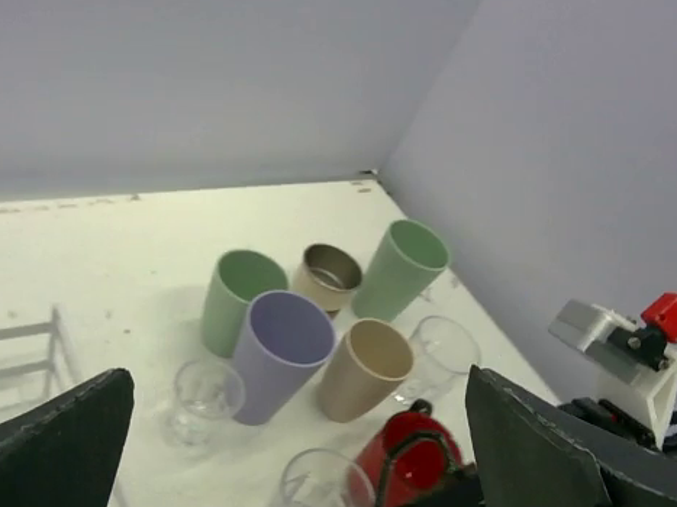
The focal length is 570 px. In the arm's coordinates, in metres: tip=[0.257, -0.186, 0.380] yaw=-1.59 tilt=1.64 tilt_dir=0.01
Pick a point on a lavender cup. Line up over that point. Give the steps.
Lavender cup: at (289, 336)
Spot straight below the gripper: below the image
Offset right in the image ≈ 0.086 m
Offset up in the image ≈ 0.298 m
Image right, in the arm's axes = (cos(yaw), sin(yaw)) = (cos(-1.59), sin(-1.59)) = (-0.019, -1.000)
Image up, in the arm's axes = (-sin(yaw), cos(yaw)) = (1.000, -0.019)
Move = offset right · image right + offset up · image up = 0.086 · (-0.019, -1.000) + 0.298 · (1.000, -0.019) = (0.296, -0.092) m
New position = tip + move = (0.257, -0.186) + (0.296, -0.092) = (0.553, -0.278) m
Length of the move = √(0.296² + (-0.092)²) = 0.310 m
Lined up already (within 0.02 m)? 0.310 ≥ 0.02, so no
